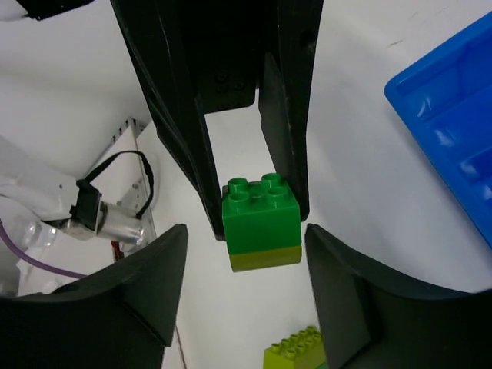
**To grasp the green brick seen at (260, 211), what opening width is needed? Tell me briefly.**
Around 1.2 inches, I'd say.

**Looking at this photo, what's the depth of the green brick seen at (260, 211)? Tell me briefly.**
Around 4.8 inches.

